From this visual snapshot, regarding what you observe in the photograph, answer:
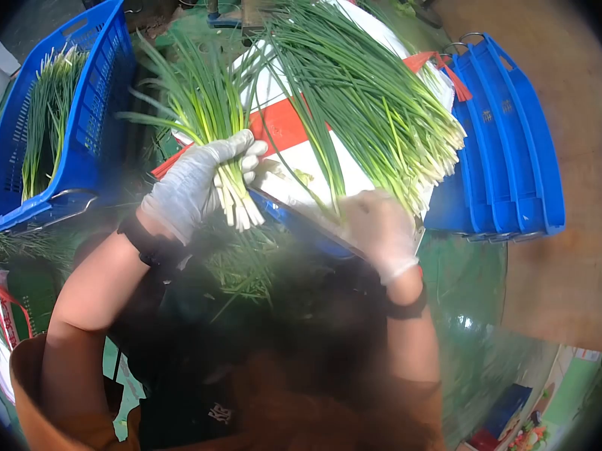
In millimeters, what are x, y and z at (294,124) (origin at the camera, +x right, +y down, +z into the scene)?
(-11, -175, 376)

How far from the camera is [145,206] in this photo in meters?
0.183

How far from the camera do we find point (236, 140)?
214 millimetres

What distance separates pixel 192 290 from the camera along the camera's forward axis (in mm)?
345

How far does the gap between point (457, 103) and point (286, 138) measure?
23.32 inches

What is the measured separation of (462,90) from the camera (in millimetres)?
458

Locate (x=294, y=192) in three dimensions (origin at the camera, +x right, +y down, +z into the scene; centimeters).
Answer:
(-1.0, -4.9, 34.5)

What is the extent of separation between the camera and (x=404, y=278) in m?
0.228

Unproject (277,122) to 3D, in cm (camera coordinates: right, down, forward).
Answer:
(-4.0, -17.6, 36.6)

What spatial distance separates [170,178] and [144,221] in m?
0.048

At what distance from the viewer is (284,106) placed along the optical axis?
37.1cm

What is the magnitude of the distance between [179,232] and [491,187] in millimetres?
677

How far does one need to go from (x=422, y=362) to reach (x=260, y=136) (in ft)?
1.346

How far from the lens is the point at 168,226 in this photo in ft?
0.637

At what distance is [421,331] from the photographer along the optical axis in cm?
22.7

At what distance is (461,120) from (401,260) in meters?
0.605

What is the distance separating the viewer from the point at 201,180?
0.664 feet
